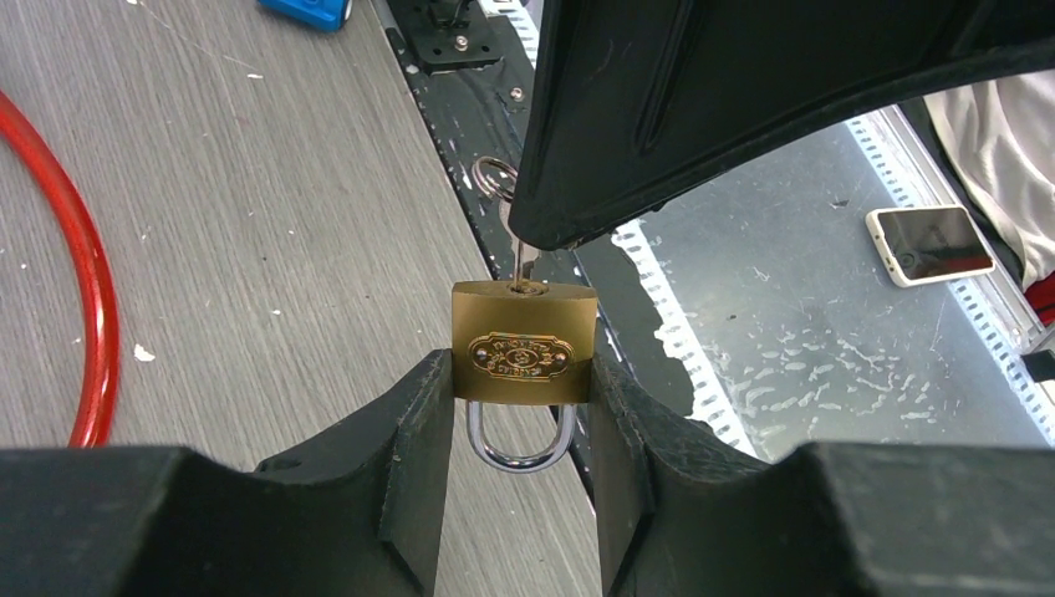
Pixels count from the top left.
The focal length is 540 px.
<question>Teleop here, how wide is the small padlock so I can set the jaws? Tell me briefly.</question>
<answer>0.035 m, roughly.</answer>
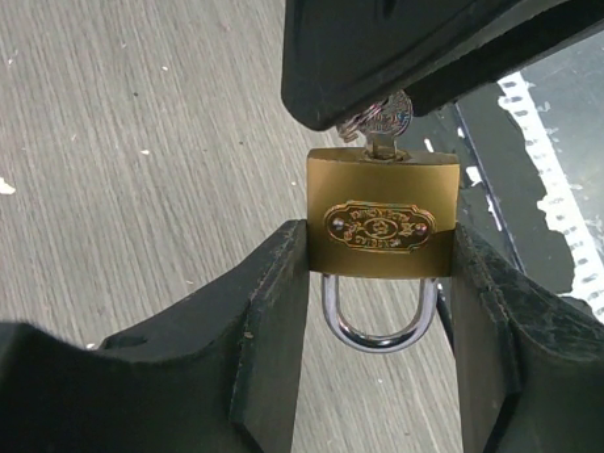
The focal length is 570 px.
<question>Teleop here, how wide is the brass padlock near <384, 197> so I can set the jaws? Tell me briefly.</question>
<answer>0.035 m, roughly.</answer>
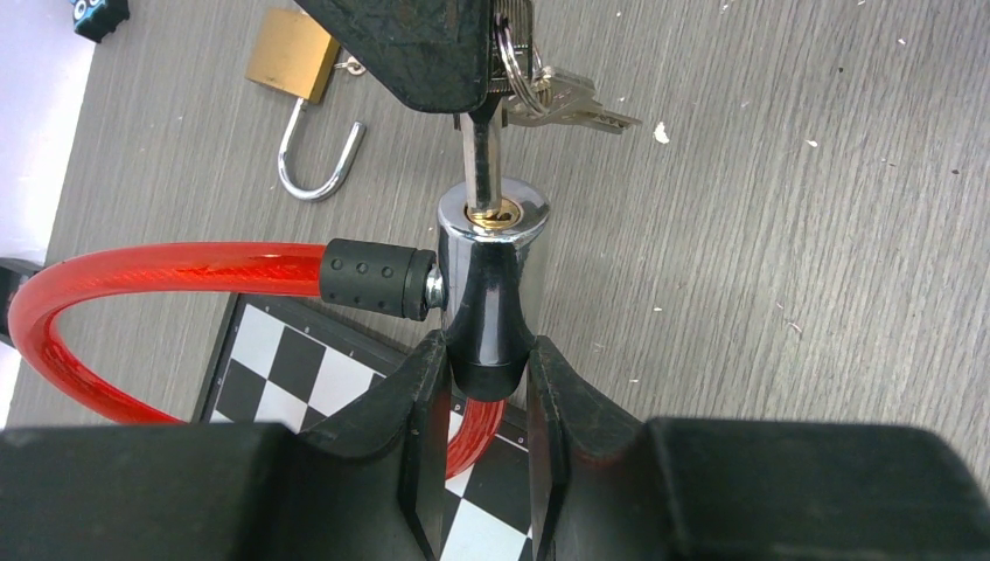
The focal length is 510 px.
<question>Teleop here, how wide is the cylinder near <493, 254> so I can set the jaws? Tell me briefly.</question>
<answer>0.021 m, roughly.</answer>
